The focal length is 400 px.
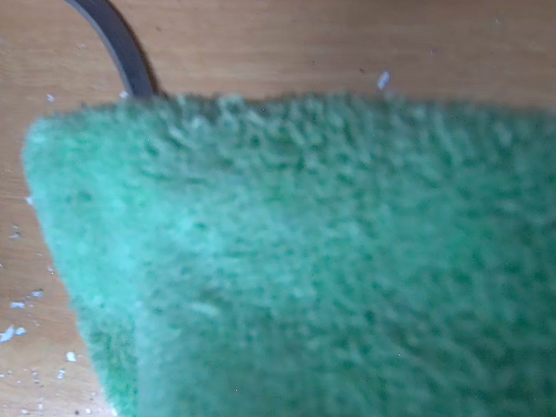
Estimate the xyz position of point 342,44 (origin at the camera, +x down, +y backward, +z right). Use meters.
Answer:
(-0.074, -0.210, 0.031)

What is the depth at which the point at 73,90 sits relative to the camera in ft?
0.761

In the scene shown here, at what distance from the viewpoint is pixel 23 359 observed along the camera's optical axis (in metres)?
0.238

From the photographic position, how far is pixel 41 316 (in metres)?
0.236

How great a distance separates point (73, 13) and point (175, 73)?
7.1 cm

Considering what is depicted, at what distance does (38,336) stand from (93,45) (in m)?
0.166

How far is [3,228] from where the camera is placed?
0.786ft

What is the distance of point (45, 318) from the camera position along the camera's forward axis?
0.236m

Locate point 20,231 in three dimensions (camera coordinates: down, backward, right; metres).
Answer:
(0.014, -0.238, -0.159)

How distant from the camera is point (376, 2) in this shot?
0.207m

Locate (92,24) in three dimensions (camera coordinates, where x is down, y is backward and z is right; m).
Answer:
(-0.095, -0.228, -0.104)

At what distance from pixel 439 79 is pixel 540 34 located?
0.045 metres

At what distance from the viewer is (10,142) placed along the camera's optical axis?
0.238 meters

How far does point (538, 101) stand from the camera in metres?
0.197

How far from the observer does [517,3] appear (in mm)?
198

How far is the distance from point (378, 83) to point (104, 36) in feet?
0.493

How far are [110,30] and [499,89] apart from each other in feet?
0.657

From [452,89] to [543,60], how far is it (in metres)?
0.039
